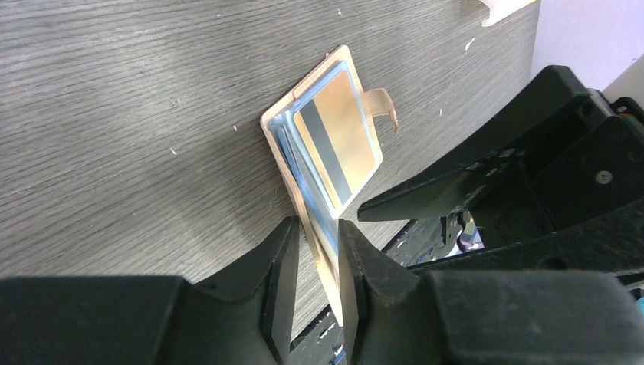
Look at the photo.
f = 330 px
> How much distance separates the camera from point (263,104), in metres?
0.186 metres
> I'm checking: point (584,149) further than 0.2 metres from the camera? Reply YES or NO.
NO
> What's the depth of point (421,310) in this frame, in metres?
0.035 metres
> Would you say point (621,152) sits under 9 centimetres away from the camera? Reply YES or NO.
NO
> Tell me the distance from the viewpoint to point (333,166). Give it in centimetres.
23.2 centimetres
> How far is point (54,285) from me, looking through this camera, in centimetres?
3.3 centimetres
